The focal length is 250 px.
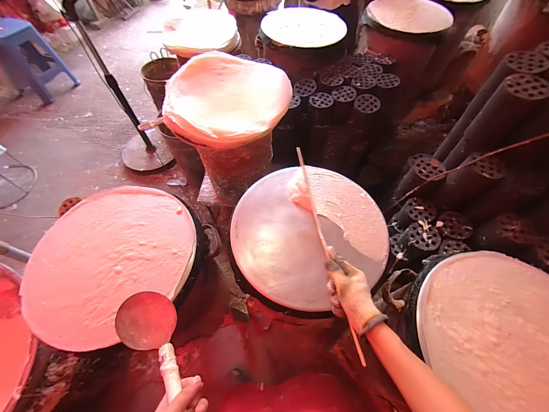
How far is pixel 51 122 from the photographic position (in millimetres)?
1957

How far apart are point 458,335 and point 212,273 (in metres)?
0.602

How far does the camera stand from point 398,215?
0.925m

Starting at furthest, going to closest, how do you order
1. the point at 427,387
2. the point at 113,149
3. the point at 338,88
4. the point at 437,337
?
the point at 113,149, the point at 338,88, the point at 437,337, the point at 427,387

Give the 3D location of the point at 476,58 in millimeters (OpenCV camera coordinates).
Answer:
(1098, -800, 1334)

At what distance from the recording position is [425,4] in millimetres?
1103

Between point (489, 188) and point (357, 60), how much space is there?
2.634ft

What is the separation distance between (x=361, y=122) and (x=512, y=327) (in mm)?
829

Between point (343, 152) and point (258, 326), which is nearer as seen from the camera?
point (343, 152)

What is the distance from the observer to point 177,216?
0.615 m

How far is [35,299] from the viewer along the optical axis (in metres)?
0.528

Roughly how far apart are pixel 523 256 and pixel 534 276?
0.180 metres

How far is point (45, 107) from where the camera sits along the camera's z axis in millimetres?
2049

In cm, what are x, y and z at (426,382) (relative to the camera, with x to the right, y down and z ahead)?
(20.5, 23.8, 33.1)

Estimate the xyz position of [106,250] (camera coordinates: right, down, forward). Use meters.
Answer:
(-0.388, 0.103, 0.568)

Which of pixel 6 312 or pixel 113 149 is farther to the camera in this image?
pixel 113 149

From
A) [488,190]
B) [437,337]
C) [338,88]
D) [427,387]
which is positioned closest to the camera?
[427,387]

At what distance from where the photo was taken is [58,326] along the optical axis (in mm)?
497

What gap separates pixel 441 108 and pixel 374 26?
0.699 metres

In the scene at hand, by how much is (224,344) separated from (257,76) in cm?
116.5

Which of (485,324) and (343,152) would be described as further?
(343,152)

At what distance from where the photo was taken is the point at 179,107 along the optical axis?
724 millimetres

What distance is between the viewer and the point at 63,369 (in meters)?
0.703
